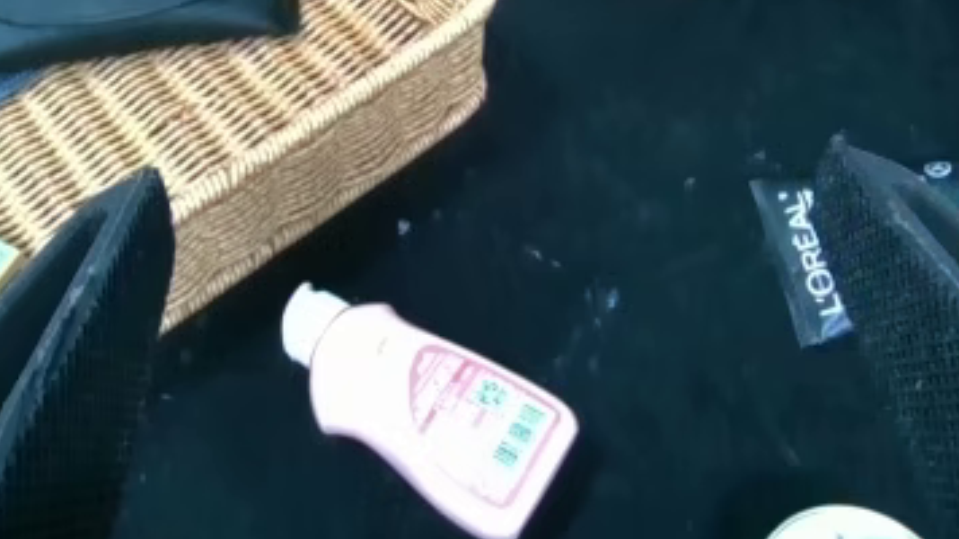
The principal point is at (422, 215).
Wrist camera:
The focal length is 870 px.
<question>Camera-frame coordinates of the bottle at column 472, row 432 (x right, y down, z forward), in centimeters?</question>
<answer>[1.7, 7.3, 29.4]</answer>
